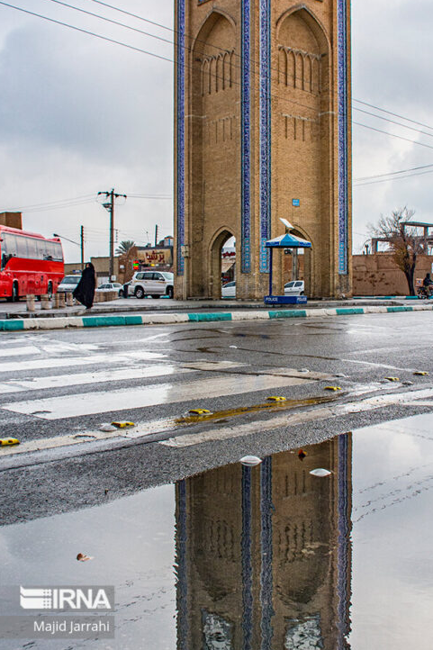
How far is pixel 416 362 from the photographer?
27.6ft

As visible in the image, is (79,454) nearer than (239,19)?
Yes

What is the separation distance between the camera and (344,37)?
120 ft

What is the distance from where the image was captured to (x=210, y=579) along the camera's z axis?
2.48 m

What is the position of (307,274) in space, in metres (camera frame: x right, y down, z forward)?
(4.77, -2.66, 37.07)

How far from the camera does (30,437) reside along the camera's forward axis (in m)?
4.47

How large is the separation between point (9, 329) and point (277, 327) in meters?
5.40

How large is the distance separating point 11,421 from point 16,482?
1.42 metres

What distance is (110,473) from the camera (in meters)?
3.72

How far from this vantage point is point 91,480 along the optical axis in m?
3.61

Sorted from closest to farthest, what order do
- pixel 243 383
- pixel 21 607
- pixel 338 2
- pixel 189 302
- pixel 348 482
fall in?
pixel 21 607 < pixel 348 482 < pixel 243 383 < pixel 189 302 < pixel 338 2

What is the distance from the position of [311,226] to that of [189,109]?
8.69m

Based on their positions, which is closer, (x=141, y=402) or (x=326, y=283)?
(x=141, y=402)

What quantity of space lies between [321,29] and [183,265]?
13960 millimetres

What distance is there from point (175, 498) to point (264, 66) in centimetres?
3292

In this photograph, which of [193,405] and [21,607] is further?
[193,405]

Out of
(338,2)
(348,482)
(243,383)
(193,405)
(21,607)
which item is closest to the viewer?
(21,607)

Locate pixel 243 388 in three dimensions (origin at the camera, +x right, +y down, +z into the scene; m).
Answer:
(0.24, 0.56, 6.33)

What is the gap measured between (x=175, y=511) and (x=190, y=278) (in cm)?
3421

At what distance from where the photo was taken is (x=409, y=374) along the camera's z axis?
290 inches

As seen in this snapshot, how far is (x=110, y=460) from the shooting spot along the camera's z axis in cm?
397

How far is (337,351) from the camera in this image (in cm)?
955

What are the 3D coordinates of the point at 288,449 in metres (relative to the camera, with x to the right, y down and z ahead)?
(0.42, 0.73, 4.21)
